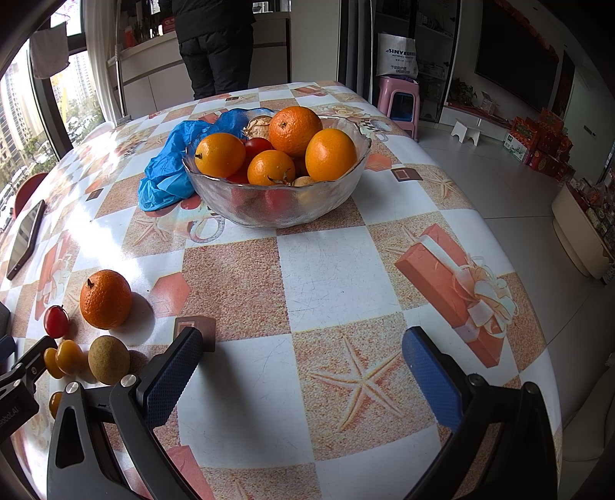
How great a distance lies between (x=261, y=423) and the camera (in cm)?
8.8

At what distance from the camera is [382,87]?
3.642 feet

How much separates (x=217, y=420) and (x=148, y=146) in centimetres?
34.8

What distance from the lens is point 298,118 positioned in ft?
0.45

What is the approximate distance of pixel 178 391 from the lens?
0.251 ft

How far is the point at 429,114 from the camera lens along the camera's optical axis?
1567 mm

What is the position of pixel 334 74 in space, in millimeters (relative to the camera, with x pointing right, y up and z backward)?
(190, 1095, -1039)

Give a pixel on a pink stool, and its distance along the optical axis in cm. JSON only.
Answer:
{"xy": [398, 102], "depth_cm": 119.4}

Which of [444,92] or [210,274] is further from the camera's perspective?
[444,92]

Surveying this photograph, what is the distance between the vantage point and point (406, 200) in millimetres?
168

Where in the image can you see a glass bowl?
[346, 184]

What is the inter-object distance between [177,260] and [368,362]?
0.13 meters

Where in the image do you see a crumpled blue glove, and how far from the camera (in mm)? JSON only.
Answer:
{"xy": [168, 169], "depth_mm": 162}

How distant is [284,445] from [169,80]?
165.7 centimetres

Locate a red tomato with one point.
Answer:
(56, 321)

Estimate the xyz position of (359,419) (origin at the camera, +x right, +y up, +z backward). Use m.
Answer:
(0.026, -0.071, -0.089)

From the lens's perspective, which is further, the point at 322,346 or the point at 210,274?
the point at 210,274

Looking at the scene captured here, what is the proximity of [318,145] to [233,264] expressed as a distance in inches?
3.47

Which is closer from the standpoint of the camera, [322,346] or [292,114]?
[322,346]

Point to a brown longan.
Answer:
(108,359)

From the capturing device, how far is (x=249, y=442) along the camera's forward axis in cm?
8.2

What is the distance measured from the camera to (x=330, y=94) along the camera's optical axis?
34.0cm
